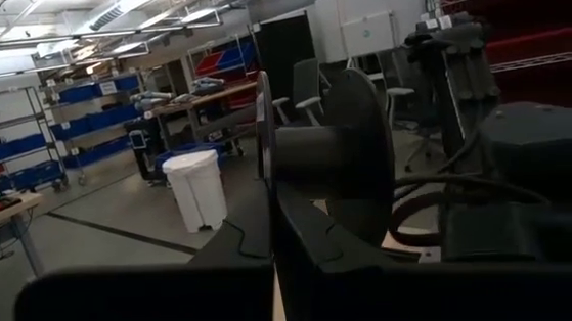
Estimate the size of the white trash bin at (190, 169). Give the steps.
Actual size ≈ 60.7 cm
Edge pixels: (188, 153), (201, 226)
Apparent size = √((201 - 188)² + (226 - 153)²) = 74 px
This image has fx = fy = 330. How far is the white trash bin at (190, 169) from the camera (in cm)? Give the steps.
Depth = focal length · actual size / apparent size = 330 · 60.7 / 74 = 270.7 cm
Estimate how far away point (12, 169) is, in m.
4.61
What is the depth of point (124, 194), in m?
4.24
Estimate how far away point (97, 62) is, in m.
5.75
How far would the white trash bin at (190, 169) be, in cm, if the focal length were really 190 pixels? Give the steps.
Depth = focal length · actual size / apparent size = 190 · 60.7 / 74 = 155.9 cm
